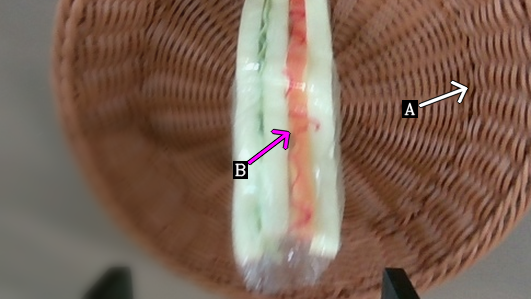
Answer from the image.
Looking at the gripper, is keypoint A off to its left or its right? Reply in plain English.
That's right.
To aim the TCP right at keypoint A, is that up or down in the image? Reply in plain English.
Up, in the camera frame.
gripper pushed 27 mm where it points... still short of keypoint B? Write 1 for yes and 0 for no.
1
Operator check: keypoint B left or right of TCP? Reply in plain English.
I'm going with right.
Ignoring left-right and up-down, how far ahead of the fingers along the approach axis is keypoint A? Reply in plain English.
121 mm along the approach axis.
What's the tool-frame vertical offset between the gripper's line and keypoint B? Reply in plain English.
That's 47 mm up, gripper frame.
